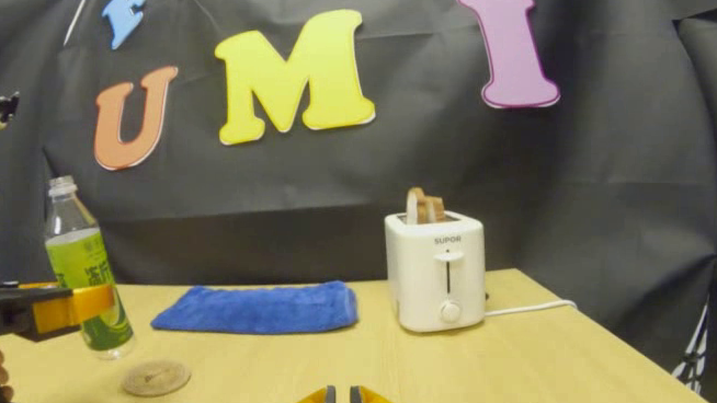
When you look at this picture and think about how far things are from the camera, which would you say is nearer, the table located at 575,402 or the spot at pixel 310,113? The table located at 575,402
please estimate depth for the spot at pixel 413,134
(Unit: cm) Roughly 64.8 cm
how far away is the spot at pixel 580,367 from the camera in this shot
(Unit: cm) Roughly 28.0 cm
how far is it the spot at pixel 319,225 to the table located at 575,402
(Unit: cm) Roughly 56.9 cm
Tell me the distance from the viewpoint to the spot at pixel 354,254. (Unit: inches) Roughly 27.2 in
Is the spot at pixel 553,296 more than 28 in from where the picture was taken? No
